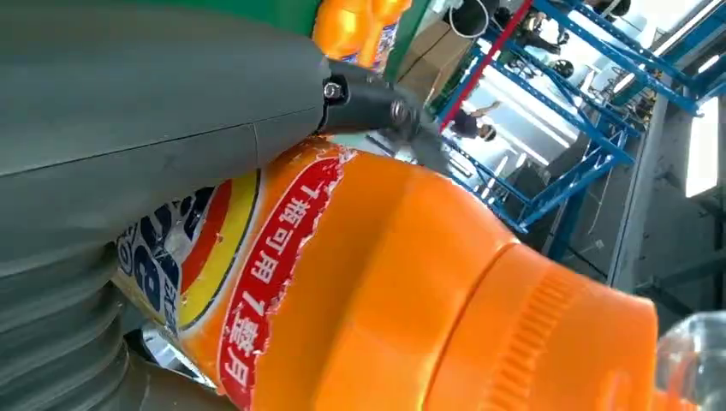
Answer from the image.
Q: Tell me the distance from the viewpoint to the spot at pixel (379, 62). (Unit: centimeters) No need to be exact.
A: 62 cm.
